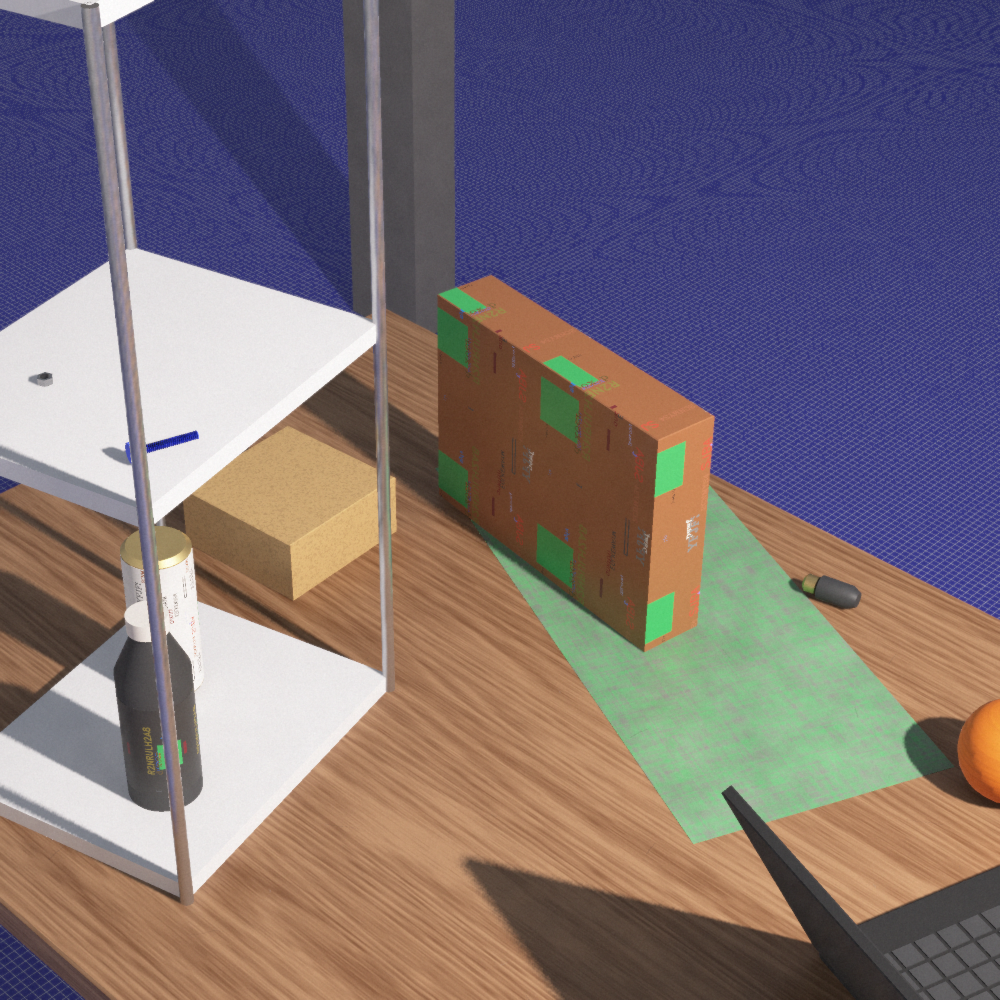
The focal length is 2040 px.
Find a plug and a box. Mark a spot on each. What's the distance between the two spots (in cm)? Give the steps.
Plug: pixel (832, 591), depth ≈ 169.5 cm
Box: pixel (288, 512), depth ≈ 170.9 cm
Difference in the image plane ≈ 45.7 cm
Depth difference = 170.9 - 169.5 = 1.4 cm
Distance = √(difference in the image plane² + depth difference²) = √(45.7² + 1.4²) = 45.7 cm
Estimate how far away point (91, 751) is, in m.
1.528
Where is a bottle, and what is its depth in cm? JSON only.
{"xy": [146, 716], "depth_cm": 142.4}
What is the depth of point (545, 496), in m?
1.690
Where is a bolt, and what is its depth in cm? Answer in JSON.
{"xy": [166, 442], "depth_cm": 127.9}
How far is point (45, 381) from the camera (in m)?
1.346
